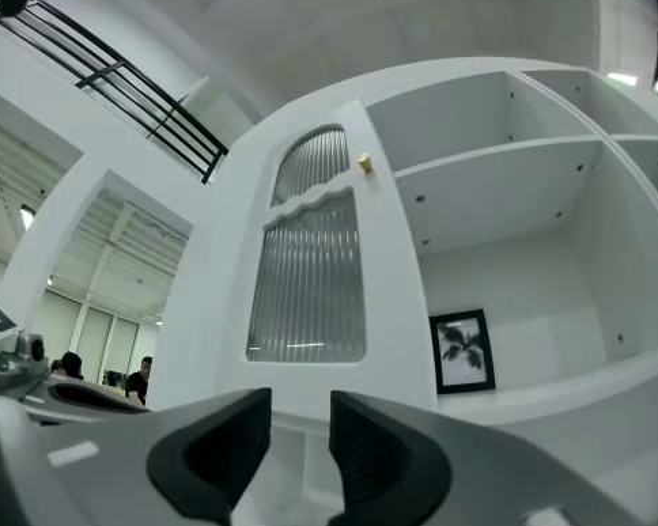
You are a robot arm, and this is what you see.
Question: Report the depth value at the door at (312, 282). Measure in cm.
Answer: 26.9

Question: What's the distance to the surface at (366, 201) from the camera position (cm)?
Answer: 27.8

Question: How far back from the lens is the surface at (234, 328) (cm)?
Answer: 28.6

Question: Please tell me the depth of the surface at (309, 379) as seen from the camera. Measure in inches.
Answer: 7.7

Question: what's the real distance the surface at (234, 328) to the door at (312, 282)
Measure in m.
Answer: 0.147

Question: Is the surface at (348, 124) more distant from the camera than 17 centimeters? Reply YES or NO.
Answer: YES.

